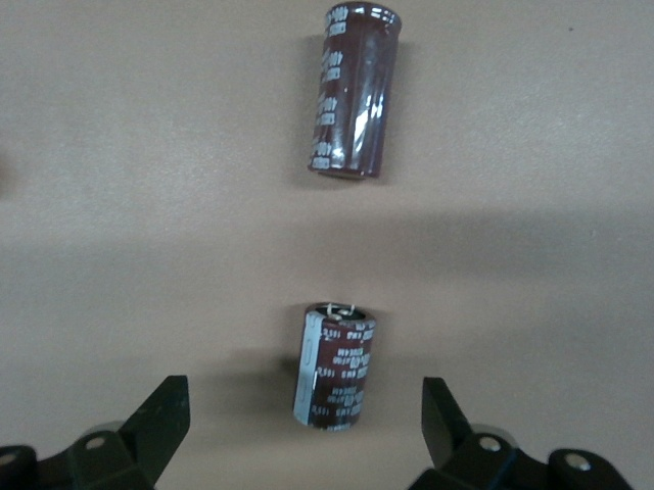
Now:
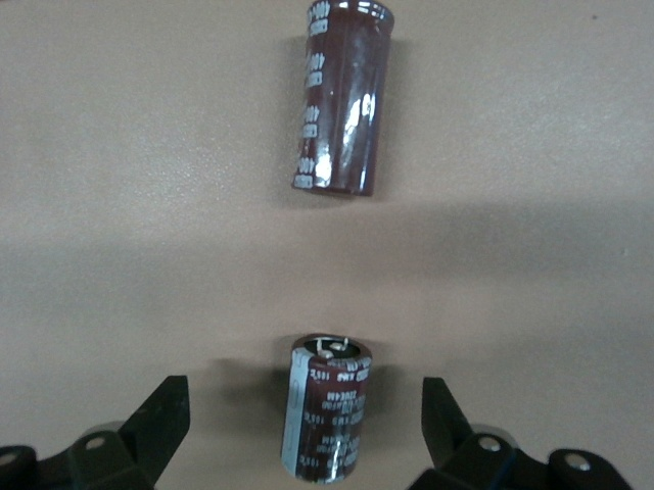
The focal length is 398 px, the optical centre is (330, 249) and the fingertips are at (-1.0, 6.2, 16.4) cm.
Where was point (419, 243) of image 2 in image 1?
[417, 222]
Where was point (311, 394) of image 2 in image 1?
[324, 350]
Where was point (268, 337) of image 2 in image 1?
[280, 305]
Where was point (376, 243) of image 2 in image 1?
[379, 222]
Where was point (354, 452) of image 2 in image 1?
[359, 404]
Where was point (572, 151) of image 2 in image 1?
[551, 144]
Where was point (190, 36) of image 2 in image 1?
[216, 31]
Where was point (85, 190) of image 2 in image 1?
[115, 168]
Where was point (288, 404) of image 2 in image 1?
[301, 362]
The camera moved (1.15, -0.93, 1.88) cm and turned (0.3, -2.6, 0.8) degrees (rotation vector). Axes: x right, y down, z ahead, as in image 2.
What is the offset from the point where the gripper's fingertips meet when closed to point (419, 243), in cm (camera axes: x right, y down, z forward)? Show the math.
Same point in image 1: (417, 222)
Lens distortion: small
Without the rotation = (417, 222) rotated by (-0.3, 2.6, -0.8) degrees = (436, 222)
Disparity in y = 222 − 243 = -21 px
Pixels from centre = 222 − 249 = -27 px
Depth = (focal length × move down − pixels from centre × move ahead) / disparity = (398 × (-0.93) − (-27) × 1.88) / (-21) = (-370.14 − (-50.76)) / (-21) = -319.38 / (-21) = 15.2 cm
Right of the camera = (x − centre x) × depth / focal length = (419 − 330) × 15.2 / 398 = 3.4 cm
Down from the camera = (y − centre y) × depth / focal length = (243 − 249) × 15.2 / 398 = -0.2 cm
Offset = (right, down, depth) − fingertips = (3.4, -0.2, 15.2) − (-1.0, 6.2, 16.4) = (4.4, -6.4, -1.2) cm
Would closing now pinch that exact spot? no
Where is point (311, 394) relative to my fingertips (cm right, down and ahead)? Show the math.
Same point in image 1: (324, 350)
Lens distortion: small
Without the rotation = (324, 350) rotated by (-0.3, 2.6, -0.8) degrees = (343, 352)
Disparity in y = 352 − 394 = -42 px
Pixels from centre = 352 − 249 = 103 px
Depth = (focal length × move down − pixels from centre × move ahead) / disparity = (398 × (-0.93) − 103 × 1.88) / (-42) = (-370.14 − 193.64) / (-42) = -563.78 / (-42) = 13.4 cm
Right of the camera = (x − centre x) × depth / focal length = (311 − 330) × 13.4 / 398 = -0.6 cm
Down from the camera = (y − centre y) × depth / focal length = (394 − 249) × 13.4 / 398 = 4.9 cm
Offset = (right, down, depth) − fingertips = (-0.6, 4.9, 13.4) − (-1.0, 6.2, 16.4) = (0.4, -1.3, -3.0) cm
Would closing now pinch that exact spot? maybe
